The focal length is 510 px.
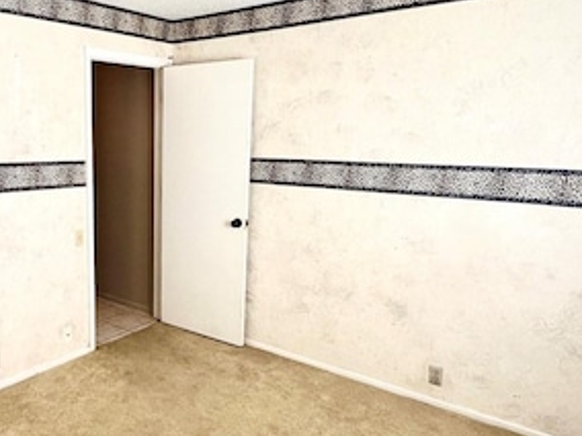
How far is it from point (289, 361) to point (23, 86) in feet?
8.32

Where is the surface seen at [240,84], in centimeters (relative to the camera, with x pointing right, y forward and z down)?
(-39, 359, -93)

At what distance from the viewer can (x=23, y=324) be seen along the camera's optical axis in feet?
9.56

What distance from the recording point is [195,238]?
3905 mm

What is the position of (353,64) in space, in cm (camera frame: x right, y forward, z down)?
(31, 331, -93)

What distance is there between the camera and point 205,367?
136 inches

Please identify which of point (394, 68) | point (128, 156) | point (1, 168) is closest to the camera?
point (1, 168)

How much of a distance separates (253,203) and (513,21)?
1.78 meters

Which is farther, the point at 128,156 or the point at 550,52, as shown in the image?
the point at 128,156

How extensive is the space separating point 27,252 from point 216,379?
1461mm

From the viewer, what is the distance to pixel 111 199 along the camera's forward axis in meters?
4.49

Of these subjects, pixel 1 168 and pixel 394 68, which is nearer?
pixel 1 168

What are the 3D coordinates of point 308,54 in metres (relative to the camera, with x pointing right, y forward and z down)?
(0.06, 3.43, -1.05)

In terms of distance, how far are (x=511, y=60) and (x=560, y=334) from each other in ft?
4.57

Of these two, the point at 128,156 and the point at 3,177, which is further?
the point at 128,156

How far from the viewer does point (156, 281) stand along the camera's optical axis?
416 cm

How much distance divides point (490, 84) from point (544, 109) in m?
0.27

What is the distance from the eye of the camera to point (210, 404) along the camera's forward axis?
9.79ft

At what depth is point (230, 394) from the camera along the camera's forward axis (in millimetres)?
3133

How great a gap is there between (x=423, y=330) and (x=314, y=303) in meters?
0.66

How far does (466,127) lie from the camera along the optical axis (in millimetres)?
3094

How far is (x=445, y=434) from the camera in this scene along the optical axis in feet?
9.92

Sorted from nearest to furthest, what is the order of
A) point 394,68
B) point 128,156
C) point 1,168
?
point 1,168 < point 394,68 < point 128,156
